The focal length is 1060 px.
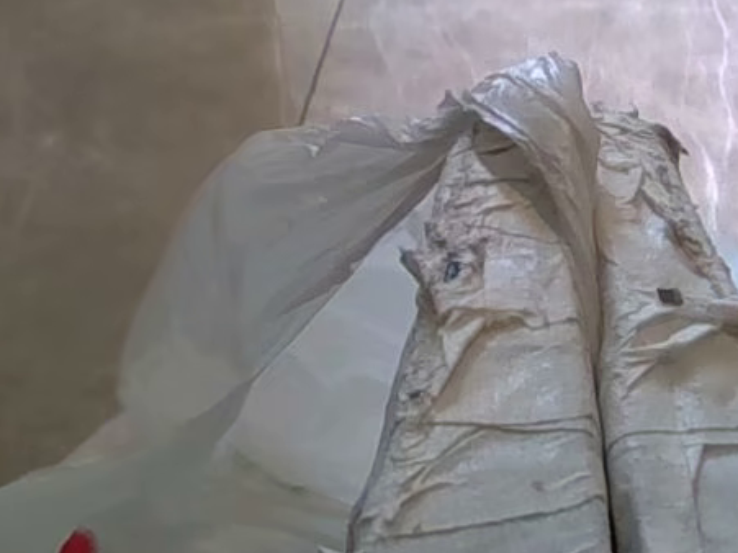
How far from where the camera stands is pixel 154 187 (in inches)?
37.26

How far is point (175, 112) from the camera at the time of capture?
99.6cm

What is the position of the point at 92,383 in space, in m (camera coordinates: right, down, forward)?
(-0.209, 0.080, 0.843)

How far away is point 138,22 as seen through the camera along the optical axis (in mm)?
1062

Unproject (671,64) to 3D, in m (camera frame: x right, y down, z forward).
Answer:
(0.299, -0.209, 1.016)

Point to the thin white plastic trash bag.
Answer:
[210, 457]

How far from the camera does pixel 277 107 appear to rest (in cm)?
99.6

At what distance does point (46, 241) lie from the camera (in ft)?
3.012

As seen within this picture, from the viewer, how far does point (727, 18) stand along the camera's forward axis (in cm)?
105.2

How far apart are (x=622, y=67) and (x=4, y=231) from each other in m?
0.584

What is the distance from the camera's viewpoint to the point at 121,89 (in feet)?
3.326

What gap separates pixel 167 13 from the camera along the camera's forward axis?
1.067m

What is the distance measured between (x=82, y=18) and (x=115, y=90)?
0.356ft

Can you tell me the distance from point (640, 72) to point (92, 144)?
519 millimetres
